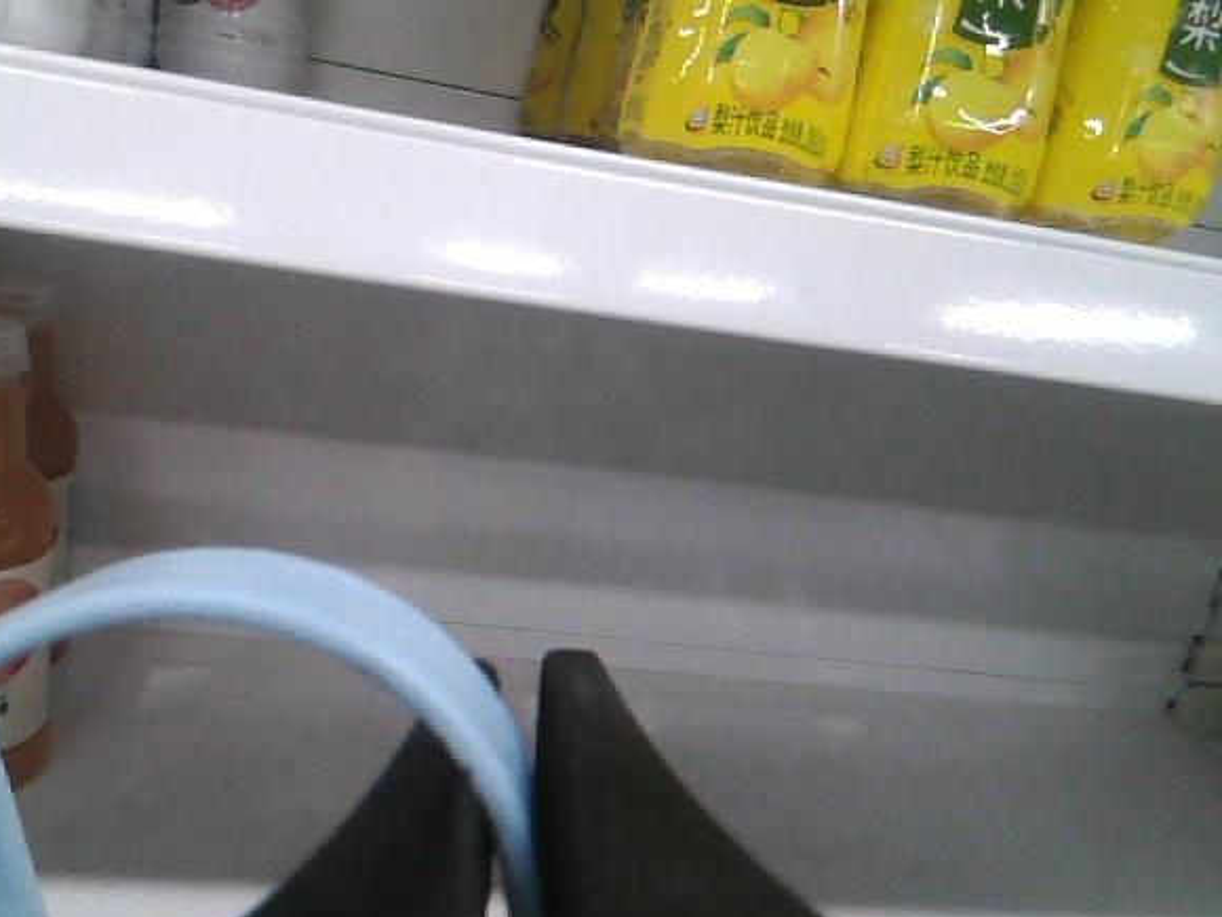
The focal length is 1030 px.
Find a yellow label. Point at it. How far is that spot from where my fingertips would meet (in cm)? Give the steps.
Where the fingertips would meet: at (524, 716), depth ≈ 12.0 cm
Yellow label: at (957, 72), depth ≈ 29.2 cm
Ahead = object depth − fingertip depth = 29.2 − 12.0 = 17.2 cm
Right of the fingertips ≈ 12.2 cm
Down from the fingertips ≈ -13.8 cm
Distance = √(ahead² + right² + down²) = √(17.2² + 12.2² + (-13.8)²) = 25.2 cm
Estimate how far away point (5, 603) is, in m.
0.411
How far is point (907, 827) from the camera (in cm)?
52.5
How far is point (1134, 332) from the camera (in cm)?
23.5
